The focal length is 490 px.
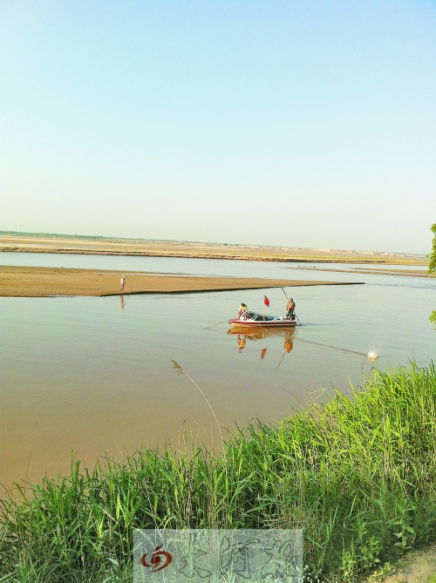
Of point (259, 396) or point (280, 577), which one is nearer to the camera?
point (280, 577)

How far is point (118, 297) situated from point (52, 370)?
796 inches

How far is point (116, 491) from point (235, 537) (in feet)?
5.11

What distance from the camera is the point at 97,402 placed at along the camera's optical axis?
1248cm

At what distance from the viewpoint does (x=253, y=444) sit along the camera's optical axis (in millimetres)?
7004

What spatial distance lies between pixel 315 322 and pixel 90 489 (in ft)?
79.2

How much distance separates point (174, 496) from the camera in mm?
5492

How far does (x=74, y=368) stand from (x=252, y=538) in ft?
39.0

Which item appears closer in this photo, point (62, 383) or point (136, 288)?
point (62, 383)

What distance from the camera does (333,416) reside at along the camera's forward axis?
7742 mm

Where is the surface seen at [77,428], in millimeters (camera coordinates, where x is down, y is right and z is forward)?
(2976, -3061, 10641)

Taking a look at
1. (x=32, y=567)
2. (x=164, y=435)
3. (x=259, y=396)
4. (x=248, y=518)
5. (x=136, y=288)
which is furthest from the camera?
(x=136, y=288)

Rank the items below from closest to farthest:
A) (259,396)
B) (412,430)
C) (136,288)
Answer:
(412,430) → (259,396) → (136,288)

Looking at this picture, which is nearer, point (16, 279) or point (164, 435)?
point (164, 435)

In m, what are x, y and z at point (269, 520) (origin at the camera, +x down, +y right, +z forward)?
(2.50, 0.56, 5.33)

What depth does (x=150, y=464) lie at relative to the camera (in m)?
6.15

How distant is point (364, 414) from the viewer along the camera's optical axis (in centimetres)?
730

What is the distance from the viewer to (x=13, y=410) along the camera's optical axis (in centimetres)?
1162

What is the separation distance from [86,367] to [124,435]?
6.00 metres

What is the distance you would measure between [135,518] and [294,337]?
19513 mm

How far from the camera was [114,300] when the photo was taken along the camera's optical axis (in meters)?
33.9

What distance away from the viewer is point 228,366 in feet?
56.5

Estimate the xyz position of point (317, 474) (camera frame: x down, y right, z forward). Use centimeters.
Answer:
(231, 126, 618)
